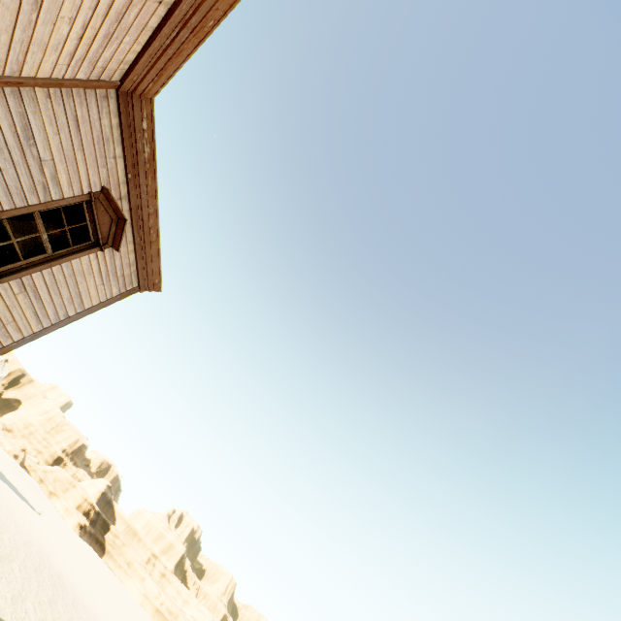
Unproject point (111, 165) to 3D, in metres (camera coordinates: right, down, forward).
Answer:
(-3.51, -2.56, 5.47)

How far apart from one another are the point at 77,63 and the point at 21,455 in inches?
3163

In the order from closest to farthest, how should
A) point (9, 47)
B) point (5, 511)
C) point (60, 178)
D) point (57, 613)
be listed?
point (9, 47), point (60, 178), point (57, 613), point (5, 511)

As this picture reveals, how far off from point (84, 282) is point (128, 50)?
4.32m

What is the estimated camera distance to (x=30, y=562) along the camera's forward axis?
1873 centimetres

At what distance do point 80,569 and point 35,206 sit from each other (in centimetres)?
4570

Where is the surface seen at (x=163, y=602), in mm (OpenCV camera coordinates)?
(-33821, 67084, 71438)

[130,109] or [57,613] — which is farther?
[57,613]

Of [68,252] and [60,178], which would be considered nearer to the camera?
[60,178]

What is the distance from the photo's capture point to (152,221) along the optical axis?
671cm

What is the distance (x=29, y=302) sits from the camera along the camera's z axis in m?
5.73

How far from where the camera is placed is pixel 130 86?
483cm

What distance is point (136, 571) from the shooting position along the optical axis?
2933 inches

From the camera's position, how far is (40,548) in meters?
24.0

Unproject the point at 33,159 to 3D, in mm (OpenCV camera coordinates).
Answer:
(-4039, -2200, 4527)

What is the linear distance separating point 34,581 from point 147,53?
25.1 meters

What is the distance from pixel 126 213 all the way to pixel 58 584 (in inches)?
1091

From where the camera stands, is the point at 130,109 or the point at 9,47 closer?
the point at 9,47

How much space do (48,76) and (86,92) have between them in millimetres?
595

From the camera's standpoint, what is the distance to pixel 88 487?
7338 cm

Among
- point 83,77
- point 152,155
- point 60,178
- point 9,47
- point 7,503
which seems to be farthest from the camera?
point 7,503

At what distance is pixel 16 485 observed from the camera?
41.1m

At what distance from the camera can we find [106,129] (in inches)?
200
